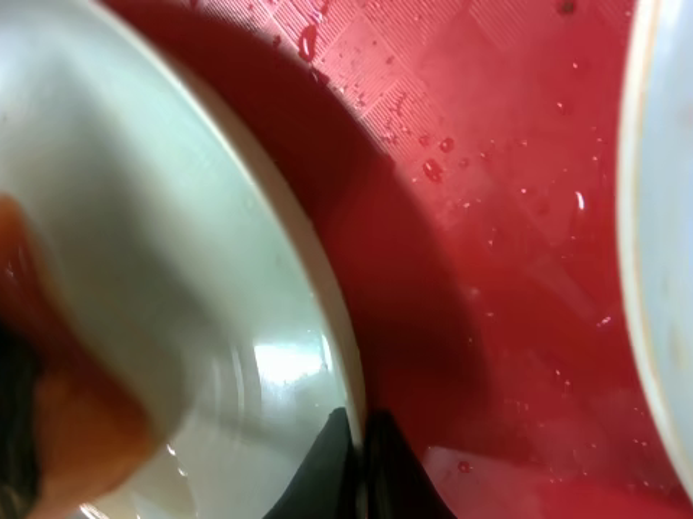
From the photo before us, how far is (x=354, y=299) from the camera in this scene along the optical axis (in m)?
0.095

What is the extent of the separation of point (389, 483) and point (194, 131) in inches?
2.76

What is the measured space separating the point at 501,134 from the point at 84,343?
116 millimetres

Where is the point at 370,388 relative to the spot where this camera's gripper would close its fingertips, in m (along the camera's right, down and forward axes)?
(0.002, -0.007, 0.005)

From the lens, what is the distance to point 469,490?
9.7cm

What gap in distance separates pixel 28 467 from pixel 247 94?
111mm

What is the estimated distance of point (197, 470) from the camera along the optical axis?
125 mm

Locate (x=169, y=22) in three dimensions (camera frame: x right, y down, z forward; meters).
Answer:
(-0.036, -0.049, 0.096)

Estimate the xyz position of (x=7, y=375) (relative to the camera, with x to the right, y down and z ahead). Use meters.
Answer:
(-0.089, 0.031, 0.125)

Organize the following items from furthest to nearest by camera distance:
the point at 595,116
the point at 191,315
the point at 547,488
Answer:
1. the point at 191,315
2. the point at 547,488
3. the point at 595,116

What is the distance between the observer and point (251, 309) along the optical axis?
0.100 meters

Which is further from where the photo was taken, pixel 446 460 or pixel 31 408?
pixel 31 408

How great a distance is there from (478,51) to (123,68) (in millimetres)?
68

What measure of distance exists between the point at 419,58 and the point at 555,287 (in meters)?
0.044

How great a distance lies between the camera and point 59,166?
0.112 m

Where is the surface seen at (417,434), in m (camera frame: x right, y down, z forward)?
(0.015, 0.037, 0.098)

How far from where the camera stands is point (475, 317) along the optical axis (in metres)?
0.085

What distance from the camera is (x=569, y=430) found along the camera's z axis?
0.272 ft

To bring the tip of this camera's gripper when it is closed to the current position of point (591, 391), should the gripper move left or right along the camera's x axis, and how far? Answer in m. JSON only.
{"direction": "right", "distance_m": 0.039}

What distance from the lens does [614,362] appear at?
2.99 inches

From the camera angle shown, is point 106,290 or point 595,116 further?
point 106,290

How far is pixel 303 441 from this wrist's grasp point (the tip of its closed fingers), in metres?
0.018

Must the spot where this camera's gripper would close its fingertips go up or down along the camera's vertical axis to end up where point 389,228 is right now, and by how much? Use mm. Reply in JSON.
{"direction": "up", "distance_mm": 40}

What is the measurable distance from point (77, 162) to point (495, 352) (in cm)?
10.0

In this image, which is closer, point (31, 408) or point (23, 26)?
point (23, 26)

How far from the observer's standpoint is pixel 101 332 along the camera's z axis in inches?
4.87

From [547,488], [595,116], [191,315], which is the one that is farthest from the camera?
[191,315]
